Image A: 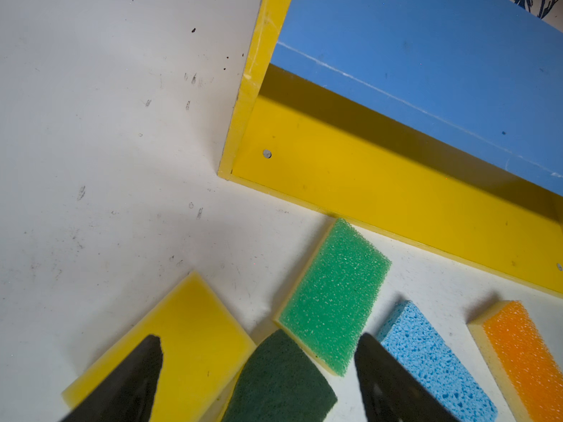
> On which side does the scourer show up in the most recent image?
right
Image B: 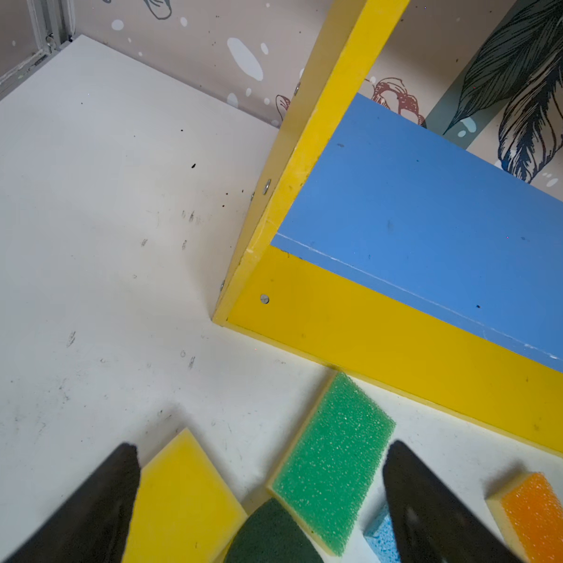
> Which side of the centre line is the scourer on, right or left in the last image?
left
